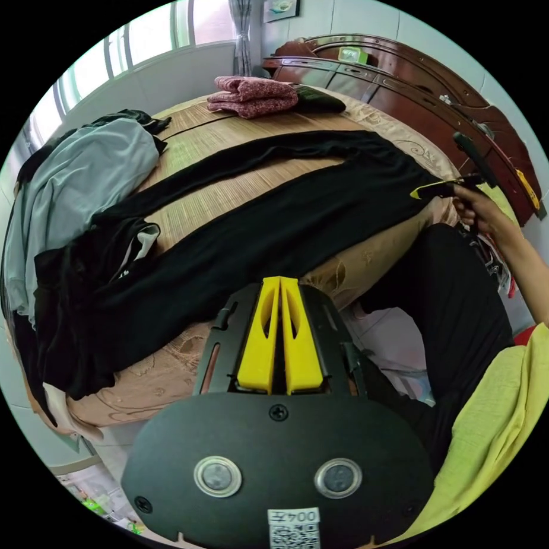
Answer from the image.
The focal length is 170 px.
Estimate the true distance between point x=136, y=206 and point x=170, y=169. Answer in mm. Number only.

168

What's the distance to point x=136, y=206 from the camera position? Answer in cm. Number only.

30.3

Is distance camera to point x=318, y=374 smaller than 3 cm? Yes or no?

No.

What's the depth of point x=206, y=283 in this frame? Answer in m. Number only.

0.228

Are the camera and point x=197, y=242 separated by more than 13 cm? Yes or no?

Yes.

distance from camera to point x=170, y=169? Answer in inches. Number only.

15.2

